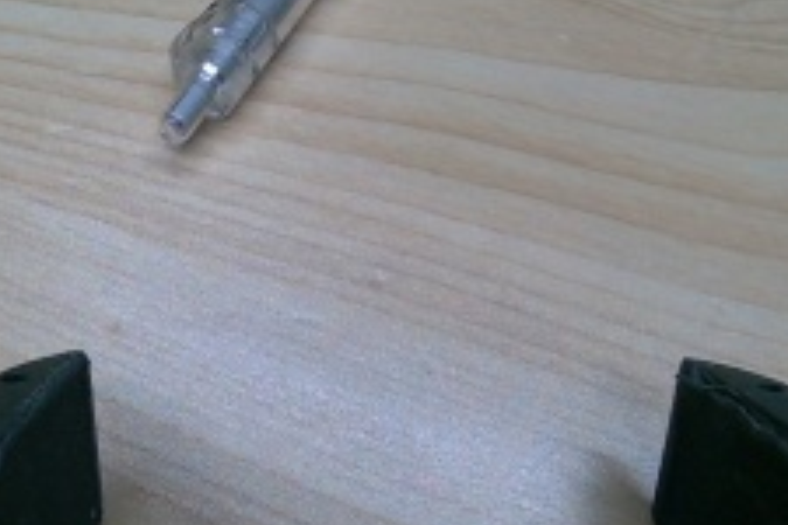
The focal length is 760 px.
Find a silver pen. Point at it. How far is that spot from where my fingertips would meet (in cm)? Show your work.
Where the fingertips would meet: at (374, 422), depth ≈ 11.2 cm
Silver pen: at (225, 47), depth ≈ 13.1 cm
Ahead = object depth − fingertip depth = 13.1 − 11.2 = 1.9 cm
Right of the fingertips ≈ -2.4 cm
Down from the fingertips ≈ -6.4 cm
Straight-line distance = √(ahead² + right² + down²) = √(1.9² + (-2.4)² + (-6.4)²) = 7.1 cm
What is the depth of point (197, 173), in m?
0.13
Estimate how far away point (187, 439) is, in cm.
10.7
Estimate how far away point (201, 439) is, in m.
0.11
